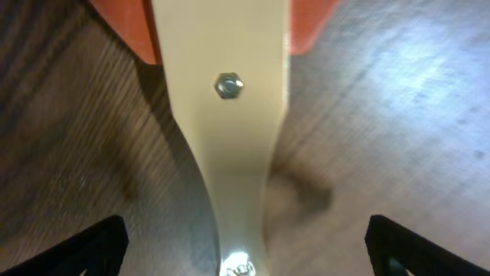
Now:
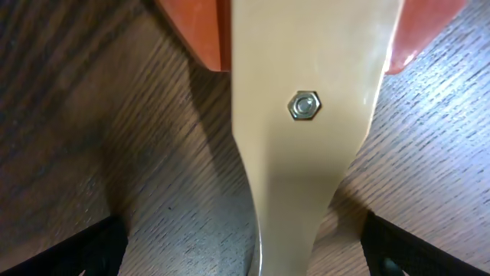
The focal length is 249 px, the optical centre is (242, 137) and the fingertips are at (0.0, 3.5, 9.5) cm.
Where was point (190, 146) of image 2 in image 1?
[147, 135]
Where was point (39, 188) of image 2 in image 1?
[14, 189]
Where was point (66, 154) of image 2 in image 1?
[35, 154]
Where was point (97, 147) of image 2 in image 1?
[63, 144]
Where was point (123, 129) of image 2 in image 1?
[85, 125]
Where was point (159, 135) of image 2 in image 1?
[118, 128]
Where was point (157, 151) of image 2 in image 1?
[118, 143]
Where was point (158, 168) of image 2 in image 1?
[121, 158]
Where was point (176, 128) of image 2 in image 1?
[132, 120]
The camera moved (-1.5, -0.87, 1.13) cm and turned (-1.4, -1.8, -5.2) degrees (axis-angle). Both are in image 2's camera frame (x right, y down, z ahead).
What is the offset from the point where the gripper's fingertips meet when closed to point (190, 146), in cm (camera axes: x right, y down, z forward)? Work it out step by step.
Same point in image 1: (147, 135)
Lens distortion: small
Without the rotation = (147, 135) rotated by (1.4, 1.8, 5.2) degrees = (157, 121)
Shift in x = 157 − 190 = -33 px
Pixels from centre = 157 − 242 = -85 px
Depth = (focal length × move right − pixels from centre × move ahead) / shift = (249 × (-1.5) − (-85) × 1.13) / (-33) = (-373.5 − (-96.05)) / (-33) = -277.45 / (-33) = 8.4 cm
Right of the camera = (x − centre x) × depth / focal length = (190 − 242) × 8.4 / 249 = -1.8 cm
Down from the camera = (y − centre y) × depth / focal length = (146 − 137) × 8.4 / 249 = 0.3 cm
Offset = (right, down, depth) − fingertips = (-1.8, 0.3, 8.4) − (0.0, 3.5, 9.5) = (-1.8, -3.2, -1.1) cm
Between the fingers? no
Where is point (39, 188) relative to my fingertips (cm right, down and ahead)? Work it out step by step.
Same point in image 1: (14, 189)
Lens distortion: small
Without the rotation = (14, 189) rotated by (1.4, 1.8, 5.2) degrees = (25, 162)
Shift in y = 162 − 188 = -26 px
Pixels from centre = 162 − 137 = 25 px
Depth = (focal length × move down − pixels from centre × move ahead) / shift = (249 × (-0.87) − 25 × 1.13) / (-26) = (-216.63 − 28.25) / (-26) = -244.88 / (-26) = 9.4 cm
Right of the camera = (x − centre x) × depth / focal length = (39 − 242) × 9.4 / 249 = -7.7 cm
Down from the camera = (y − centre y) × depth / focal length = (188 − 137) × 9.4 / 249 = 1.9 cm
Offset = (right, down, depth) − fingertips = (-7.7, 1.9, 9.4) − (0.0, 3.5, 9.5) = (-7.7, -1.6, -0.1) cm
Between the fingers? no
